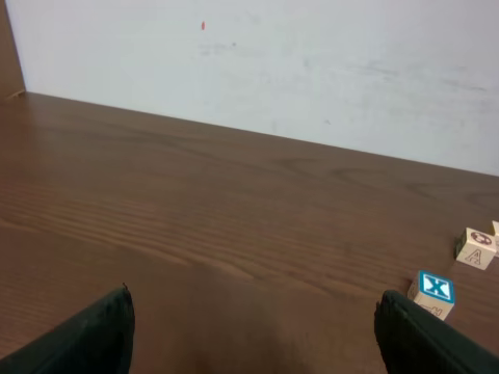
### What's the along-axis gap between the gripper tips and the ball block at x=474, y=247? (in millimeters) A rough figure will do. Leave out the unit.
228

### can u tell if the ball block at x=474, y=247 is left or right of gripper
right

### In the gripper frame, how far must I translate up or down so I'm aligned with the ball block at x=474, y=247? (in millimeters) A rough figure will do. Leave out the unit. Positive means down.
146

